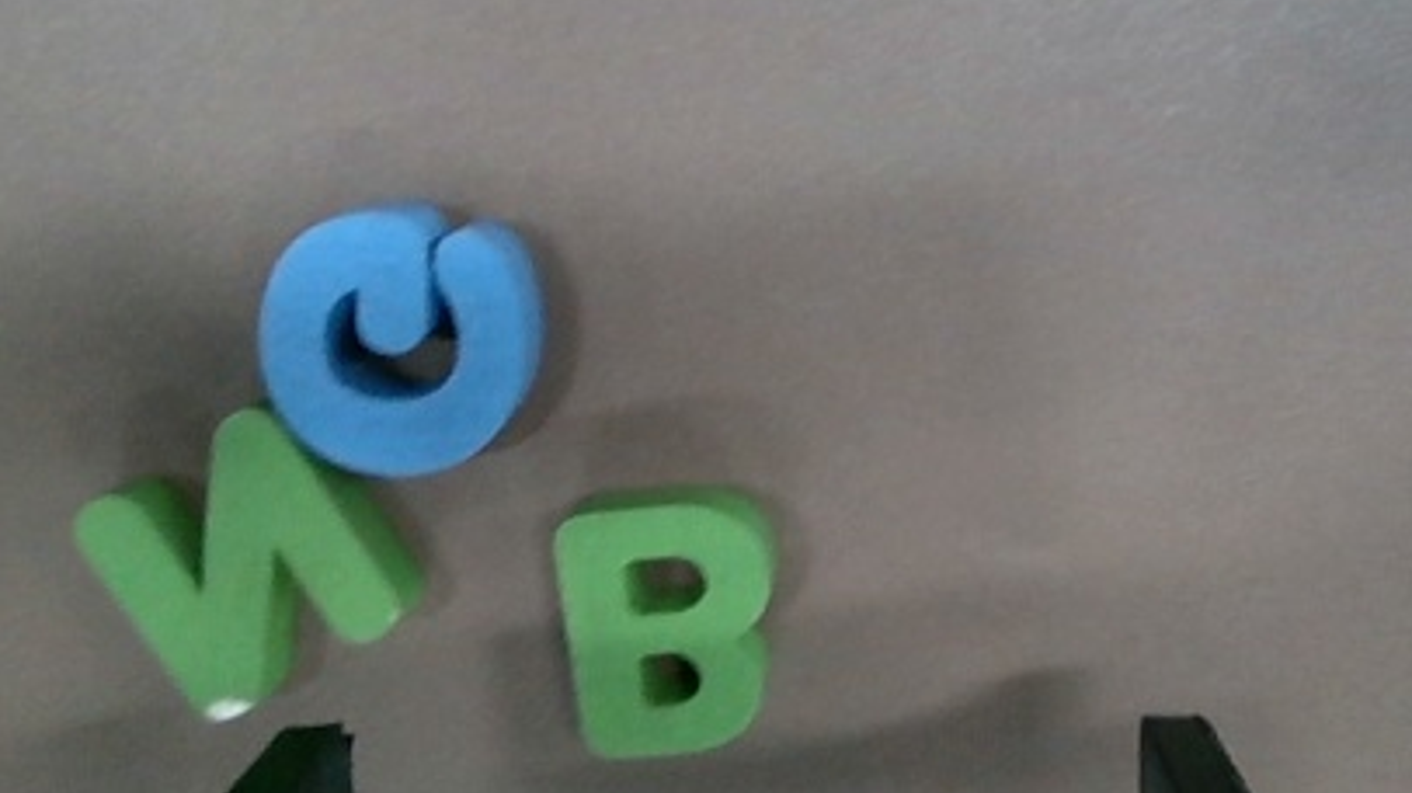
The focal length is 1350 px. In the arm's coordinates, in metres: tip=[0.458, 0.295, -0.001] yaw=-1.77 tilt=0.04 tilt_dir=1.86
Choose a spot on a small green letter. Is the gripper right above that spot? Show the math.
Small green letter: at (662, 572)
Going straight down, the gripper lands at: (746, 745)
Error right in the image ≈ -0.010 m
Error up in the image ≈ 0.020 m
Image right, in the arm's axes = (cos(yaw), sin(yaw)) = (cos(-1.77), sin(-1.77)) = (-0.198, -0.980)
Image up, in the arm's axes = (-sin(yaw), cos(yaw)) = (0.980, -0.198)
Move = error right × image right + error up × image up = -0.010 × (-0.198, -0.980) + 0.020 × (0.980, -0.198) = (0.022, 0.006) m
New position = tip + move = (0.458, 0.295) + (0.022, 0.006) = (0.480, 0.301) m
Length of the move = √(0.022² + 0.006²) = 0.023 m
Lined up (within 0.02 m)? 0.023 ≥ 0.02, so no
